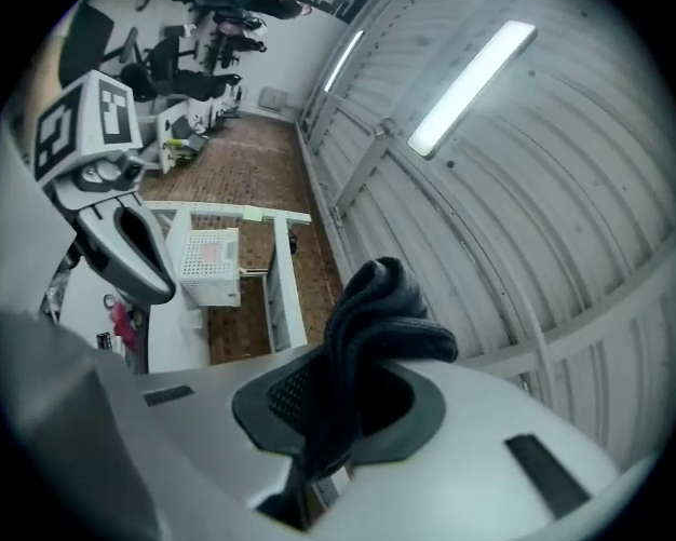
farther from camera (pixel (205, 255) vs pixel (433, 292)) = pixel (433, 292)
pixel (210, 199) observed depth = 1.30 m
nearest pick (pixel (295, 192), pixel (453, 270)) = pixel (453, 270)
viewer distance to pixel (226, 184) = 1.48 m
